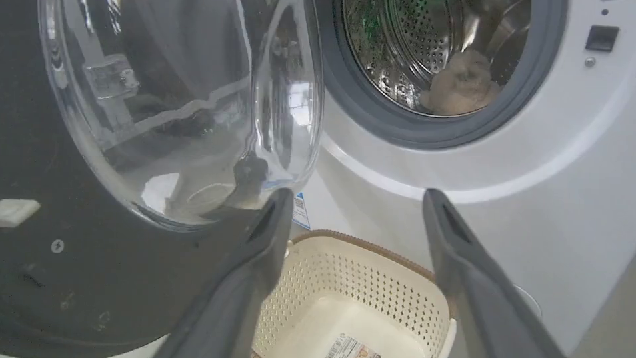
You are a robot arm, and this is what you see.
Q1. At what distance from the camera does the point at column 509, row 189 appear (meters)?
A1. 0.390 m

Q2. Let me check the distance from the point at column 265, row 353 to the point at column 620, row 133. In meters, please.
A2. 0.578 m

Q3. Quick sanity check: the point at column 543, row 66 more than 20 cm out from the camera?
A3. yes

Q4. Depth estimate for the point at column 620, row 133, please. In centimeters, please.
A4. 27.8 cm

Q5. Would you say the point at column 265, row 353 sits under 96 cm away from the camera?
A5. yes

